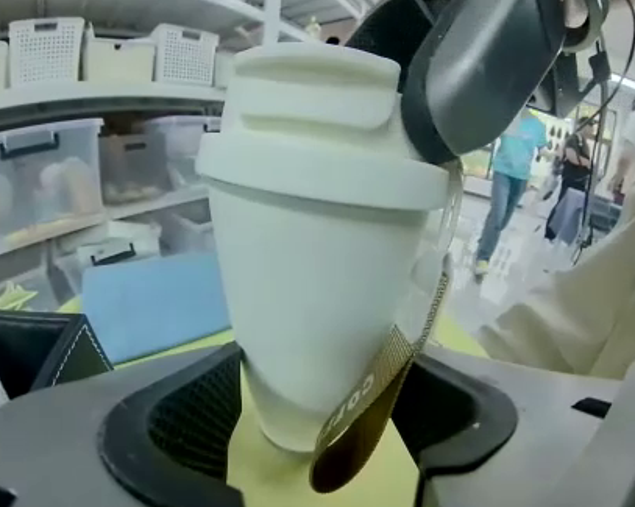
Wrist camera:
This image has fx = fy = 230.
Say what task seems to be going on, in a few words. Handling a cup with a cardboard sleeve
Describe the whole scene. A white lidded cup with a loose brown cardboard sleeve is held up close between black gripper parts, above a yellow-green surface. Shelves of clear and white storage bins stand behind it on the left, with a blue flat item in front of them. On the right, people are visible in a bright room with a shiny floor.
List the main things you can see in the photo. A white lidded cup with a brown sleeve, black gripper fingers, storage bins on shelves, a blue flat item, a black stitched object and people in the background.
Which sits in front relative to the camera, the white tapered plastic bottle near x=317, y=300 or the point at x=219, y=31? white tapered plastic bottle near x=317, y=300
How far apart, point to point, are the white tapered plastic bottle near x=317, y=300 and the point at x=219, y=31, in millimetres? 1588
